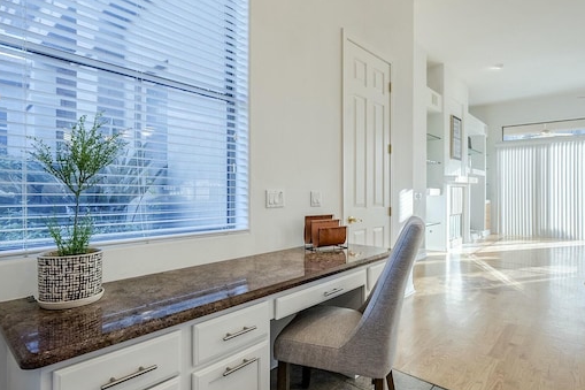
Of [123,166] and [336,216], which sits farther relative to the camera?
[336,216]

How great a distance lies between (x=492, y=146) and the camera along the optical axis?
28.3 feet

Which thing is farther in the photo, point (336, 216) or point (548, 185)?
point (548, 185)

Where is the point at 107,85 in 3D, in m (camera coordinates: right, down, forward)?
(-0.79, -0.47, 1.49)

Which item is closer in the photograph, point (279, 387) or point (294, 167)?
point (279, 387)

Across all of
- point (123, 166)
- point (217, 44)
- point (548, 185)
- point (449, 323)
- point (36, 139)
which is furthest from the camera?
point (548, 185)

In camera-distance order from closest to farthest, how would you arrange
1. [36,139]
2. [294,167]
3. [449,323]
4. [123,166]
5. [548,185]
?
[36,139] → [123,166] → [294,167] → [449,323] → [548,185]

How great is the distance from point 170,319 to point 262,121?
1277 millimetres

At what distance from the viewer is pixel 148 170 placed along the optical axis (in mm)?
1627

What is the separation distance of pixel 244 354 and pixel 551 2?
5.13 meters

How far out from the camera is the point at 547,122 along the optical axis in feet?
25.7

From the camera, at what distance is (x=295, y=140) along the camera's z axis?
2.27m

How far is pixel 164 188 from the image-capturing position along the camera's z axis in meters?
1.69

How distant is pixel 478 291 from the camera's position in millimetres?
3849

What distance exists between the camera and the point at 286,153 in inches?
86.9

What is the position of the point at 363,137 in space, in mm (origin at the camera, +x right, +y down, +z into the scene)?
(602, -485, 2901)

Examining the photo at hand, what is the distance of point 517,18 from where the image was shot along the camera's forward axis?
14.5 ft

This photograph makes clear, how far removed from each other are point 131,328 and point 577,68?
7993 millimetres

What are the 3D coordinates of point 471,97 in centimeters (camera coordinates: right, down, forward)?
(427, -233, 812)

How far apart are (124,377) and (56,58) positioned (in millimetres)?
1181

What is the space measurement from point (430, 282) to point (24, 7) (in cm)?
433

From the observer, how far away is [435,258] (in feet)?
18.3

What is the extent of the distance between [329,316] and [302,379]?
58 cm
